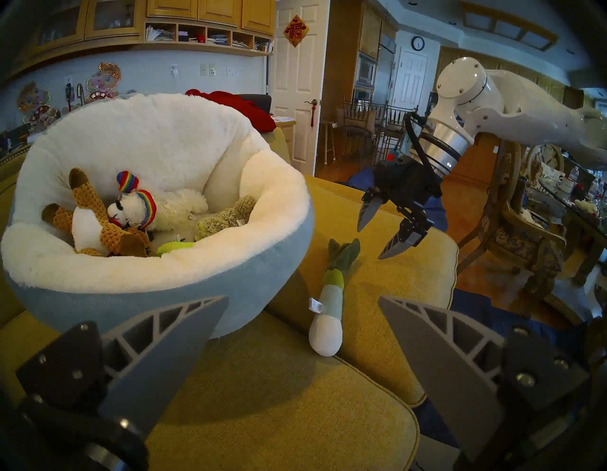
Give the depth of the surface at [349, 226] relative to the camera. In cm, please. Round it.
about 64 cm
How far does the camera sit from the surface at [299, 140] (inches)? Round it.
about 107 in
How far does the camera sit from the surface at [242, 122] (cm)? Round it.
about 47 cm
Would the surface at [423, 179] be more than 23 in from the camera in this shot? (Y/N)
N
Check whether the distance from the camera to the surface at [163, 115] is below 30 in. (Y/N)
Y
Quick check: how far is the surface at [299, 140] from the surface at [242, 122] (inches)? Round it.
about 96 in
